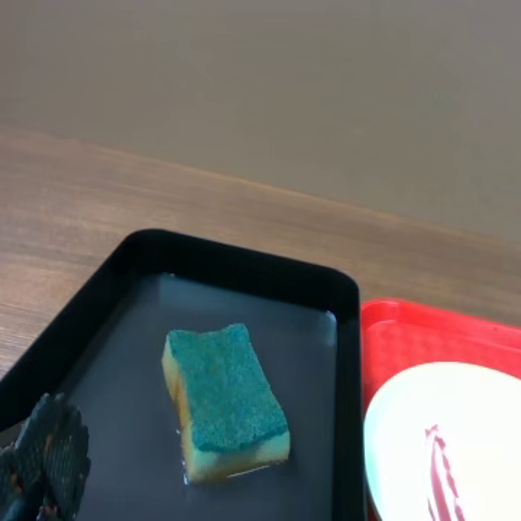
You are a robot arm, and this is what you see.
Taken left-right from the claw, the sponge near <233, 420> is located 0.046 m to the left.
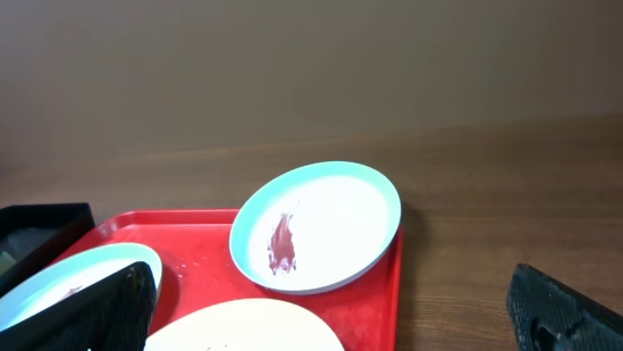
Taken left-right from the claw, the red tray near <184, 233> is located 0.184 m to the left.
